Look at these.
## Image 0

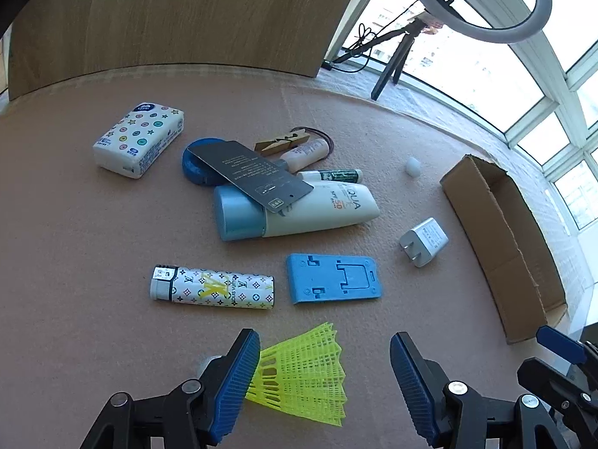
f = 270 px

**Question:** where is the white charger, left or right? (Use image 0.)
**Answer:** right

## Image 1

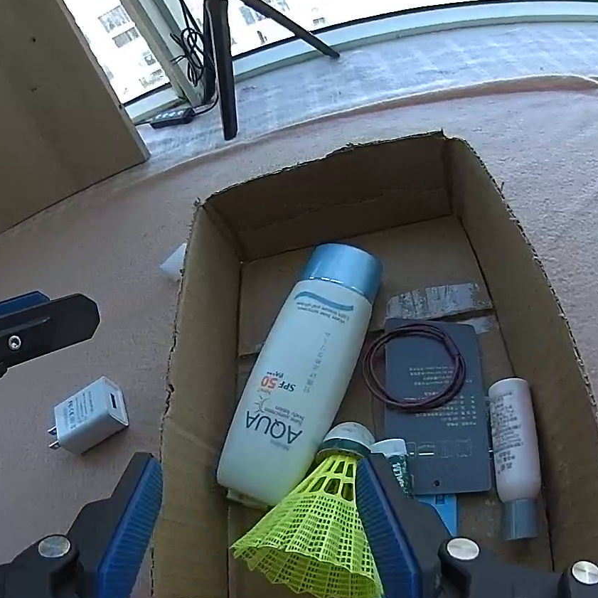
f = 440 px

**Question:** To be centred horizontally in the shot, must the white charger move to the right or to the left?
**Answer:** right

